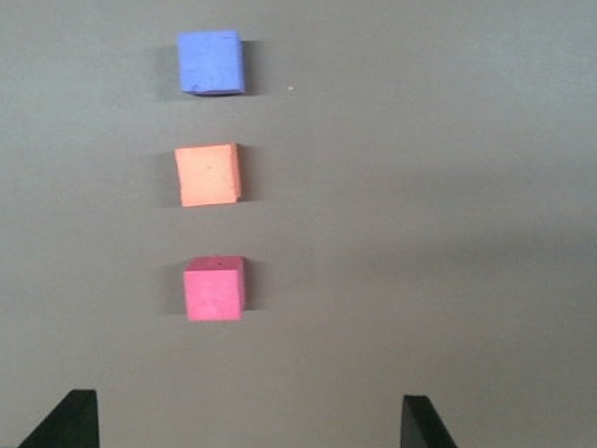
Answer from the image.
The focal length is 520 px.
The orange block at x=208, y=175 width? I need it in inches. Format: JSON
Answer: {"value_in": 2.6}
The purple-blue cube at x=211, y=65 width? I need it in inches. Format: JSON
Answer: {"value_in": 2.6}
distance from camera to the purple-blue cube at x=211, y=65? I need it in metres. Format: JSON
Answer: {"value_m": 0.530}
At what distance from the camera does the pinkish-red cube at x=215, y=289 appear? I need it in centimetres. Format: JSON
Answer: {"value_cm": 57.8}
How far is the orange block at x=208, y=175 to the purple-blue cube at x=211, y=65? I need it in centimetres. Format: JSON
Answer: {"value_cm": 11.4}
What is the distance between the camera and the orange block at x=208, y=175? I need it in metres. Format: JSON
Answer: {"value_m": 0.554}
